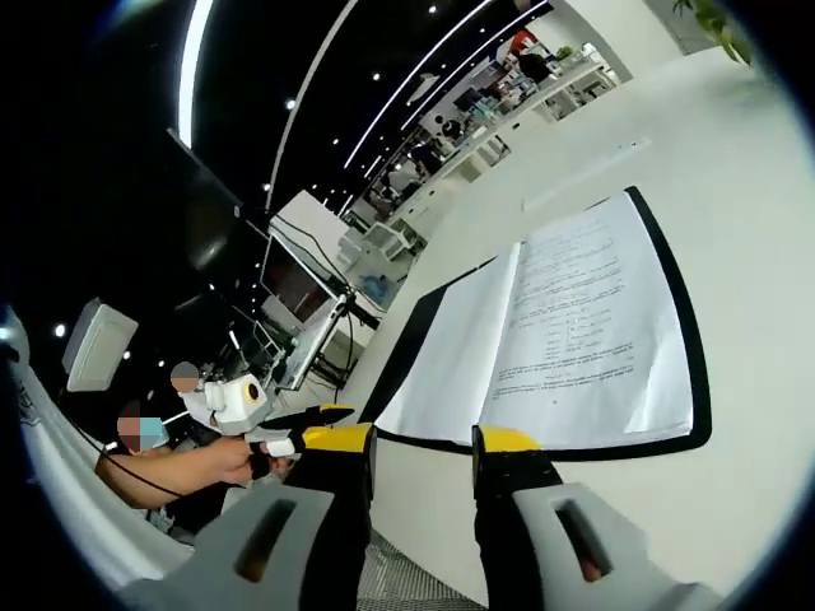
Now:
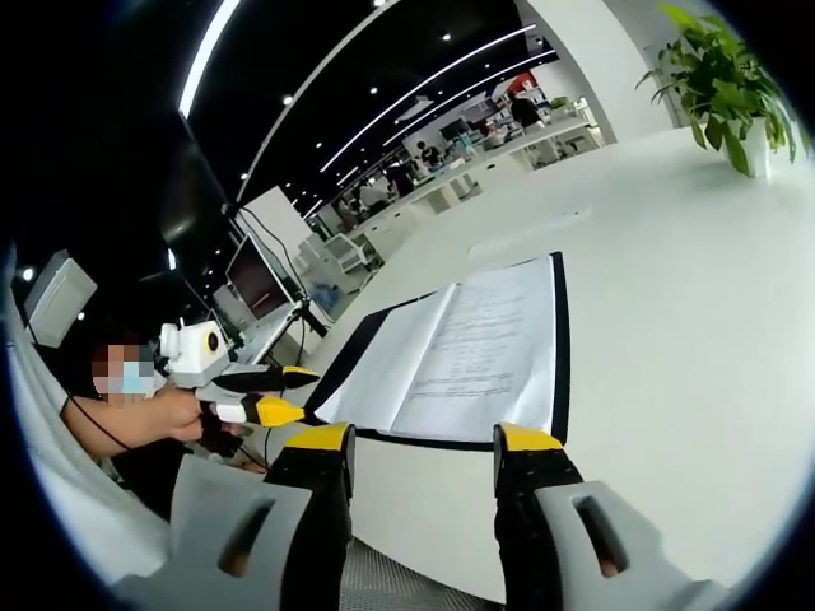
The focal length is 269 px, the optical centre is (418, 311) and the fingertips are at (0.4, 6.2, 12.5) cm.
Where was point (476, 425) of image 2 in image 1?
[595, 426]
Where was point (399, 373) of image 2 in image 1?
[473, 363]
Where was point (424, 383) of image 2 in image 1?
[511, 373]
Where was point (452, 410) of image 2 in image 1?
[557, 407]
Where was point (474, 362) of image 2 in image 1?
[573, 336]
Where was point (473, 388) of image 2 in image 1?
[580, 374]
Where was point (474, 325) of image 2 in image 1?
[560, 287]
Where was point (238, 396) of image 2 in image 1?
[285, 432]
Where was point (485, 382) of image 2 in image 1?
[596, 362]
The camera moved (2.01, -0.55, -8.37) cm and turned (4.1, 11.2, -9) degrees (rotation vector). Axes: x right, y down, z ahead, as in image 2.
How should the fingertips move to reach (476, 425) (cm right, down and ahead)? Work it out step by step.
Same point in image 1: (595, 426)
Lens distortion: too large to triangulate
Estimated depth: about 23.2 cm
Right of the camera: about 5.5 cm
Down from the camera: about 10.8 cm
From the fingertips = (right, down, depth) - fingertips = (5.5, 10.8, 23.2) - (0.4, 6.2, 12.5) = (5.1, 4.6, 10.7) cm
Between the fingers? no
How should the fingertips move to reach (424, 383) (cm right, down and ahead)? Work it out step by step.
Same point in image 1: (511, 373)
Lens distortion: too large to triangulate
Estimated depth: about 32.6 cm
Right of the camera: about 0.8 cm
Down from the camera: about 9.0 cm
From the fingertips = (right, down, depth) - fingertips = (0.8, 9.0, 32.6) - (0.4, 6.2, 12.5) = (0.4, 2.8, 20.1) cm
Between the fingers? no
